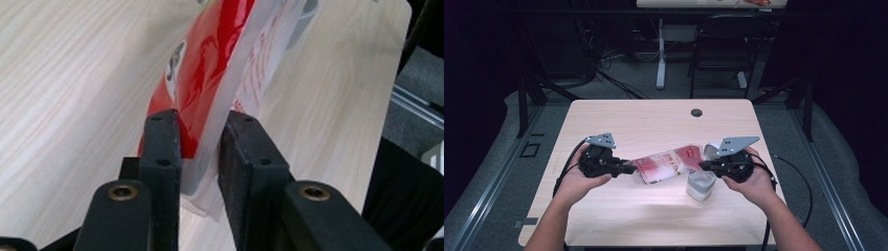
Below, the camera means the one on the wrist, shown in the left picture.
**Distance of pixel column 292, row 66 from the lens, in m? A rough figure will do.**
Roughly 0.39 m

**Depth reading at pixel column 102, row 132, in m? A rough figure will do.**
Roughly 0.28 m

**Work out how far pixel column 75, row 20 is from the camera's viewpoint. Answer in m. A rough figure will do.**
Roughly 0.33 m

